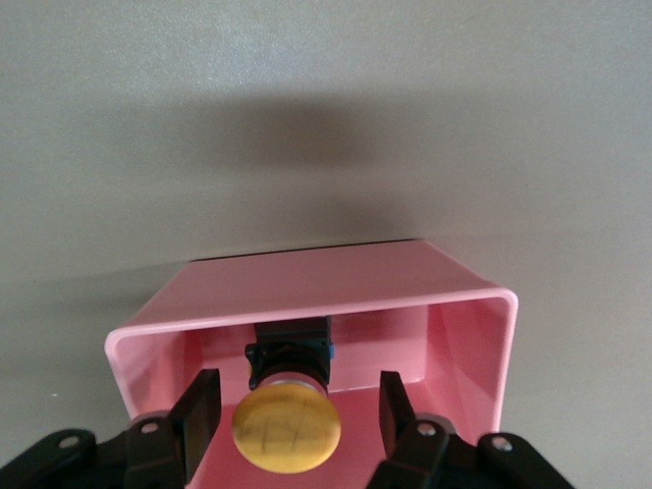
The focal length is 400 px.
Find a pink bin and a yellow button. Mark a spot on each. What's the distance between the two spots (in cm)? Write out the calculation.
Pink bin: pixel (390, 295), depth ≈ 14.0 cm
Yellow button: pixel (286, 425), depth ≈ 13.6 cm
Gap across the image ≈ 5.7 cm
Depth gap = 14.0 - 13.6 = 0.4 cm
Total distance = √(gap across the image² + depth gap²) = √(5.7² + 0.4²) = 5.7 cm
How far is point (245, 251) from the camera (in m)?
0.198
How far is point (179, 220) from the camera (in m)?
0.188
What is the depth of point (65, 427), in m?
0.225
